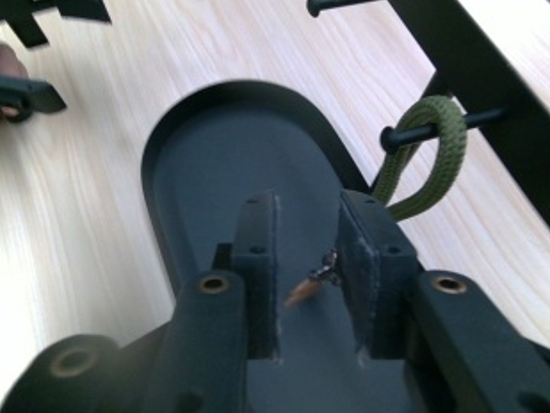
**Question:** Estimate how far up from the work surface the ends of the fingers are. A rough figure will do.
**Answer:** 179 mm

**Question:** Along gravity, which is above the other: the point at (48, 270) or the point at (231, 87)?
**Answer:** the point at (231, 87)

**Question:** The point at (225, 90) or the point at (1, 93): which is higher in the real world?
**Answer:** the point at (1, 93)

